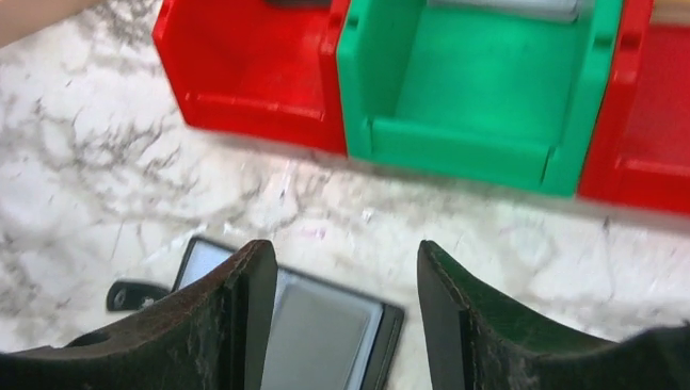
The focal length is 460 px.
Q: Which is the far one, the surface at (317, 16) or the surface at (583, 51)?
A: The surface at (317, 16)
Q: Which is the far one, the surface at (19, 254) or the surface at (465, 2)?
A: The surface at (19, 254)
Q: Which is the far one, the surface at (211, 158) or the surface at (635, 228)?
A: The surface at (211, 158)
Q: the depth at the surface at (466, 92)? In centimeters, please.
A: 27.8 cm
Q: need distance the surface at (317, 16) to the surface at (211, 158)
In centimeters, please.
A: 12.6 cm
